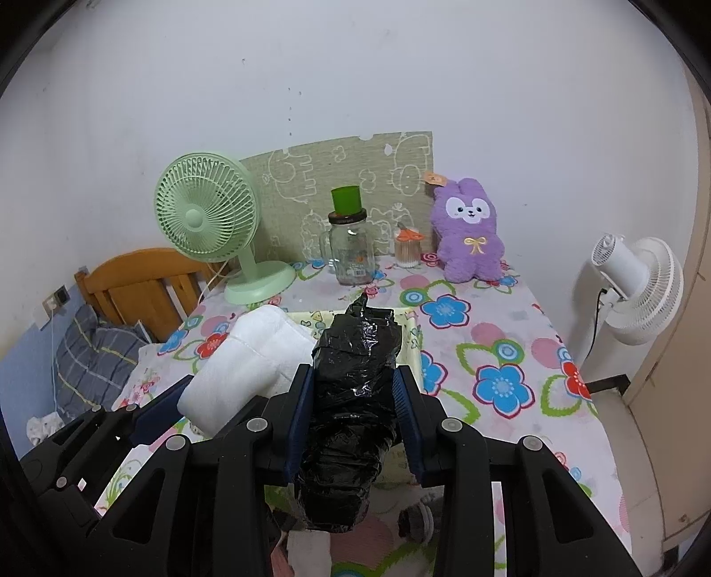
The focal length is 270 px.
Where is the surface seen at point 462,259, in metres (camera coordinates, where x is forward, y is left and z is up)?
(0.472, -0.201, 0.083)

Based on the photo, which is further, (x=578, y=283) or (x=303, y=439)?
(x=578, y=283)

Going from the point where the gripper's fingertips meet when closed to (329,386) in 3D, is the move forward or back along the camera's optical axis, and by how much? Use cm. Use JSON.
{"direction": "back", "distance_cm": 2.0}

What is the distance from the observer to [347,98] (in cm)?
45.3

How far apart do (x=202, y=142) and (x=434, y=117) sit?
55.0 centimetres

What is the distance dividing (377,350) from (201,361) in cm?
40.1

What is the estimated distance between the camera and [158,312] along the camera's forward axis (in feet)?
2.703

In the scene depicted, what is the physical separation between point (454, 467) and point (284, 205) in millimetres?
644

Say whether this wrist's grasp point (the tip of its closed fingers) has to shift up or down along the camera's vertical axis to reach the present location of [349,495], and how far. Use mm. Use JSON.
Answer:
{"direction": "down", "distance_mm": 35}

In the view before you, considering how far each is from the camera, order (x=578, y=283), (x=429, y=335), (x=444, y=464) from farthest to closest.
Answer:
(x=578, y=283) > (x=429, y=335) > (x=444, y=464)

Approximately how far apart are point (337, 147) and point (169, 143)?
469mm

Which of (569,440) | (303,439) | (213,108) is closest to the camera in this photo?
(303,439)

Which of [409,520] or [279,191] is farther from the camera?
[279,191]

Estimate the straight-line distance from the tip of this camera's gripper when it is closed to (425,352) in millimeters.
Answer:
253

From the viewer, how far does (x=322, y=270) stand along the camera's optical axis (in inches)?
24.40

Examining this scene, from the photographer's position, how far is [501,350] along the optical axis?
0.337 metres

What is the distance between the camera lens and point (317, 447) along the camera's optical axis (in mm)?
95

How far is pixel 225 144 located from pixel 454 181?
0.540 metres

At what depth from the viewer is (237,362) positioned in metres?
0.131

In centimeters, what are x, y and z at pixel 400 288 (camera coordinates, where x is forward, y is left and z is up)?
(50.6, -8.8, 3.0)

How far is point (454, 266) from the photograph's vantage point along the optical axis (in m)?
0.483

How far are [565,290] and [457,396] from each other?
61.4 centimetres

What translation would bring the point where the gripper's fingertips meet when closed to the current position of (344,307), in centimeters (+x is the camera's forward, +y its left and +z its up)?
(35.5, 1.7, 3.1)

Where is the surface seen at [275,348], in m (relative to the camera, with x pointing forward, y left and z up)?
(0.143, 0.042, -0.024)

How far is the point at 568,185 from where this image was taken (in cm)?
46.9

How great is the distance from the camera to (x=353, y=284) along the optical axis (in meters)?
0.539

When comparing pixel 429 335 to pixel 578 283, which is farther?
pixel 578 283
